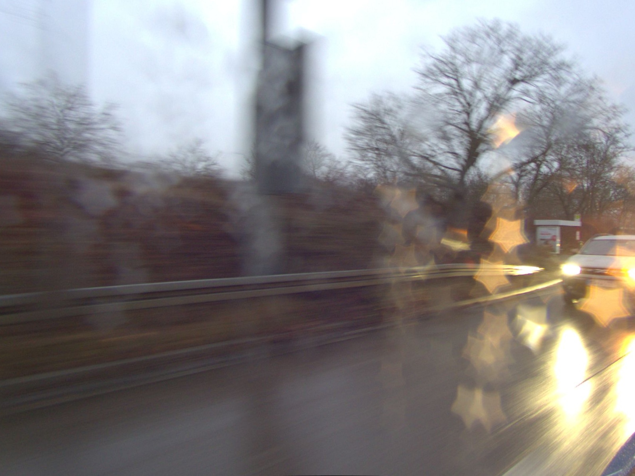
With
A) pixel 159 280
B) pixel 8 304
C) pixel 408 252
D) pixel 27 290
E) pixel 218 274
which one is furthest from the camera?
pixel 408 252

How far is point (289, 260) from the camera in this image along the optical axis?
7054mm

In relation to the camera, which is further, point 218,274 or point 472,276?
point 472,276

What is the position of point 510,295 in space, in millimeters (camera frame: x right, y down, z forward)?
(5091, 1447, 10165)

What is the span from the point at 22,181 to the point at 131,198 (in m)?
1.93

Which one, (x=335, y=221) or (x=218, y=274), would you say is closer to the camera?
(x=218, y=274)

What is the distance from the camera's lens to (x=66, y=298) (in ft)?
15.0

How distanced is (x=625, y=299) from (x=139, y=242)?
953cm

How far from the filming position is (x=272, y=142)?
297 inches

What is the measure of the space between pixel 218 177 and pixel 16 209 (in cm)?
896

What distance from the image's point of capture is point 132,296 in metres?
4.99

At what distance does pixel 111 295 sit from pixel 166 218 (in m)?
3.73

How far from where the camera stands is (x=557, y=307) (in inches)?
330

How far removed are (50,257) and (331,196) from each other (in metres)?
12.4

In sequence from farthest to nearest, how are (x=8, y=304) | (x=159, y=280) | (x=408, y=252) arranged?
(x=408, y=252), (x=159, y=280), (x=8, y=304)

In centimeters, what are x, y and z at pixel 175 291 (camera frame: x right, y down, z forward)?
(-189, 68, 534)

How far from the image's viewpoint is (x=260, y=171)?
737 centimetres

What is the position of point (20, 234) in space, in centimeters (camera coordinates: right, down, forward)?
(-485, -6, 665)

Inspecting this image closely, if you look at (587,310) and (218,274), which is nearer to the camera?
(218,274)

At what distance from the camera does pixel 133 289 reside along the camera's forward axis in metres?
4.96

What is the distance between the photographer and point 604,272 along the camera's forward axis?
8.00 meters

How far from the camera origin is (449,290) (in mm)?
8768

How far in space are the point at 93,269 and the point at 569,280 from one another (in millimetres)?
9485
